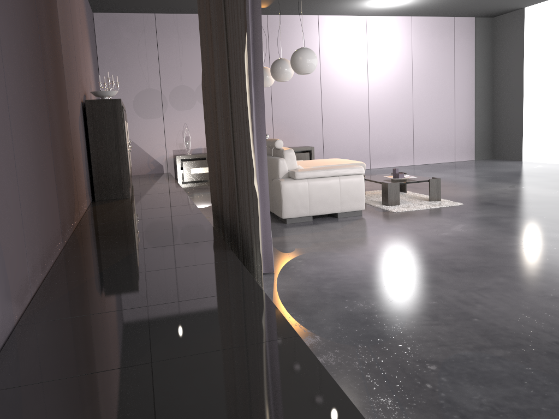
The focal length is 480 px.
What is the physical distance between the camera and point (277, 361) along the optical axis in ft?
4.94

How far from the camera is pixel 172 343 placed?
1664 mm

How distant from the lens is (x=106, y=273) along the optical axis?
2527 millimetres

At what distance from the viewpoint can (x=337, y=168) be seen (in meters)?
5.03

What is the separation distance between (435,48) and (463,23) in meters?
0.83

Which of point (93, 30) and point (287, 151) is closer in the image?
point (287, 151)

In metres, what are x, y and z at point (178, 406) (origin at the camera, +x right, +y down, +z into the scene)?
(-0.27, 0.59, 1.29)

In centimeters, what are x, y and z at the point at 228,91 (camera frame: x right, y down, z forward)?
(-35, -64, 331)

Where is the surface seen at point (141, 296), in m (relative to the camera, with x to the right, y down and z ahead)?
(-0.61, 0.49, 2.15)

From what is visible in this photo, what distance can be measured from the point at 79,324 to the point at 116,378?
0.51m

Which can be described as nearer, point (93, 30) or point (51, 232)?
point (51, 232)

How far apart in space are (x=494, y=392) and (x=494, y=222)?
304cm

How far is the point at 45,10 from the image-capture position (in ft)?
10.9

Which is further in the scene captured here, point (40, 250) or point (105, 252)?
point (105, 252)

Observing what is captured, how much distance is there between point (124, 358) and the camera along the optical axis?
1575 millimetres

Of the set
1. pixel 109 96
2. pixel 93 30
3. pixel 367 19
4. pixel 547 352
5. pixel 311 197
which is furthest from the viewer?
pixel 367 19

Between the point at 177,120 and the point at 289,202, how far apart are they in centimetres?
439

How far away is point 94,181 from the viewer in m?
5.18

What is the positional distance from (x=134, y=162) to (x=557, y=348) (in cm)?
749

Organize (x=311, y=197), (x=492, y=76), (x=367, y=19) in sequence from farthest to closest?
(x=492, y=76) → (x=367, y=19) → (x=311, y=197)

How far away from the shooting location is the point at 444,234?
418 cm

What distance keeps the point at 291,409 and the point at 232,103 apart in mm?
2257

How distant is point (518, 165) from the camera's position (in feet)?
29.8
